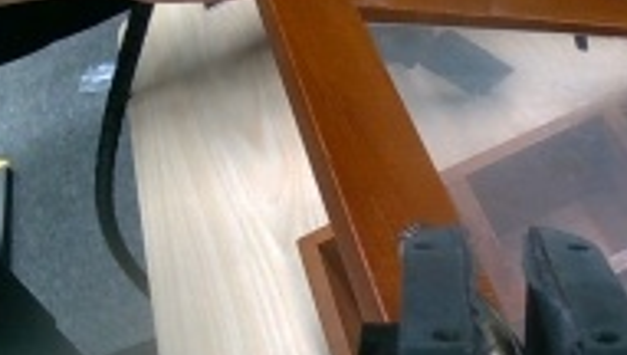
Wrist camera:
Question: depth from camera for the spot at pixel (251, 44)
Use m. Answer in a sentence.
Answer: The distance between the lens and the spot at pixel (251, 44) is 0.45 m.

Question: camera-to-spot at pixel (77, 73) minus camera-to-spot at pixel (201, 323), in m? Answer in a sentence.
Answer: The front-to-back separation from the spot at pixel (201, 323) back to the spot at pixel (77, 73) is 1.39 m.

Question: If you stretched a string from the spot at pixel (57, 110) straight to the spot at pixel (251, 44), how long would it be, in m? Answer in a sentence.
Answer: The straight-line distance between the spot at pixel (57, 110) and the spot at pixel (251, 44) is 1.33 m.

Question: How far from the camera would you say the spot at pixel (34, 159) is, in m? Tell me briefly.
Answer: The spot at pixel (34, 159) sits 1.59 m from the camera.

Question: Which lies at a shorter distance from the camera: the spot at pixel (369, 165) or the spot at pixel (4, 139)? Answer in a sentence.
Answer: Comparing the spot at pixel (369, 165) with the spot at pixel (4, 139), the nearer to the camera is the spot at pixel (369, 165).

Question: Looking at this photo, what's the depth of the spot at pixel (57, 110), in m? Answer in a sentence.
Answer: In this image, the depth of the spot at pixel (57, 110) is roughly 1.67 m.

